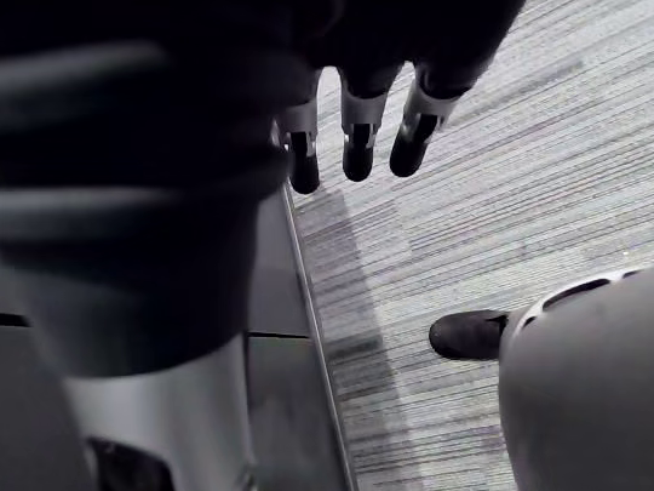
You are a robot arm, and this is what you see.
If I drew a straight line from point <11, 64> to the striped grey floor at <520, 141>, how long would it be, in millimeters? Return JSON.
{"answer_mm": 691}
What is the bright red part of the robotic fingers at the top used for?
No part is bright red; the fingers are black and silver.
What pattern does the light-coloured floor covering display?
Thin, streaky lines.
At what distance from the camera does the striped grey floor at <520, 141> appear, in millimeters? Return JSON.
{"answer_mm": 620}
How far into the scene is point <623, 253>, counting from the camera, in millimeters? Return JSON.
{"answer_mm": 522}
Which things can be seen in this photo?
Robotic fingers, a floor, and a rounded grey object.
